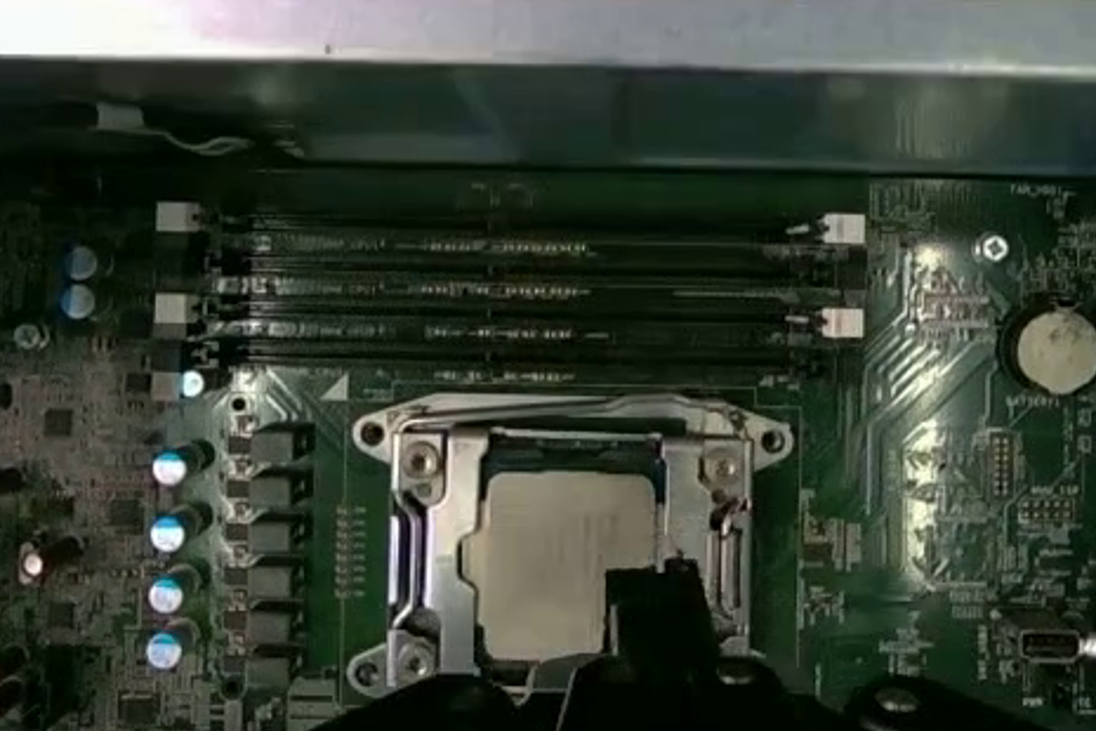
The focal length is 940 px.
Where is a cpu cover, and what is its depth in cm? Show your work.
Location: (420, 529)
Endpoints: (388, 543), (747, 546)
Size in the image = √((747 - 388)² + (546 - 543)²) = 359 px
Actual size ≈ 8.2 cm
Depth = focal length · actual size / size in the image = 940 · 8.2 / 359 = 21.5 cm
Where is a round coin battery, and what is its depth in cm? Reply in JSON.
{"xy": [1054, 352], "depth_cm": 21.6}
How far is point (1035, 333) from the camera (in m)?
0.217
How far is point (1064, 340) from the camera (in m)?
0.217
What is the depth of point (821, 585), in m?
0.220
